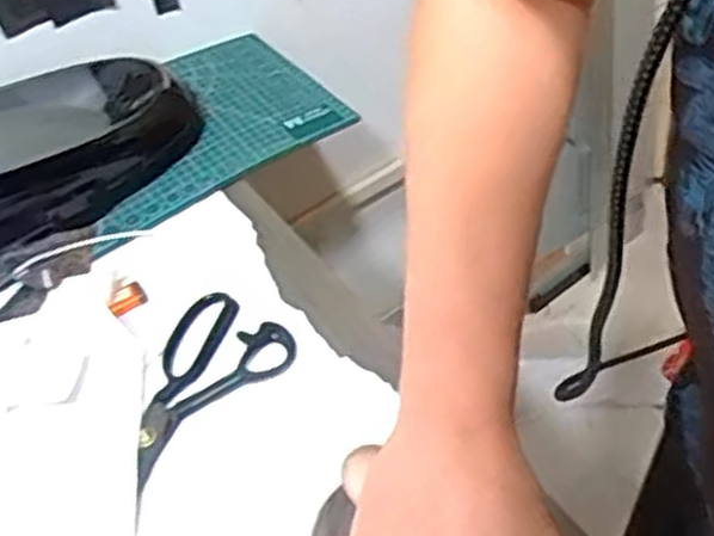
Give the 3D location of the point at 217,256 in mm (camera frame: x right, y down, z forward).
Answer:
(-117, -11, 795)

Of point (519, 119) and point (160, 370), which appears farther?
point (160, 370)

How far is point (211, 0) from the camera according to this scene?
98.6 cm

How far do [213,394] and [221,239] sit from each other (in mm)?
164

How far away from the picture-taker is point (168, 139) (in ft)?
2.87

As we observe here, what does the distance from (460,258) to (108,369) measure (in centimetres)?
38.6

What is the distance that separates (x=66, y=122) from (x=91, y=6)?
12.3 cm

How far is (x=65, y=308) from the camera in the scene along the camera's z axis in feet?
2.46

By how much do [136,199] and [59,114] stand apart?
122mm

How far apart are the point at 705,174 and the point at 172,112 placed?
712 millimetres

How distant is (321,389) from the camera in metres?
0.69

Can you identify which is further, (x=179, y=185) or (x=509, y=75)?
(x=179, y=185)

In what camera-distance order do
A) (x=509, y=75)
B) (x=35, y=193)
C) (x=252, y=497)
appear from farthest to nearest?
1. (x=35, y=193)
2. (x=252, y=497)
3. (x=509, y=75)

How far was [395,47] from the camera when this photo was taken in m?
1.14

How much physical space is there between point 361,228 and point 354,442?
0.68 metres

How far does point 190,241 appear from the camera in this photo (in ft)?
2.68

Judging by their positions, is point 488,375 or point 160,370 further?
point 160,370

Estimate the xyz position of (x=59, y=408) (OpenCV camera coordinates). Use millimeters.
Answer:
(-216, 101, 699)

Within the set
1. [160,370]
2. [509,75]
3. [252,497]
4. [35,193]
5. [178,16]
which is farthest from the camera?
[178,16]

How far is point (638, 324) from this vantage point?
1.57 metres

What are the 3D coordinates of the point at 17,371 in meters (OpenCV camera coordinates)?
(-0.249, 0.074, 0.704)

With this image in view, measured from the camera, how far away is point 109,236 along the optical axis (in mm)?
826

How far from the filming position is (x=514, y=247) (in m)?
0.43
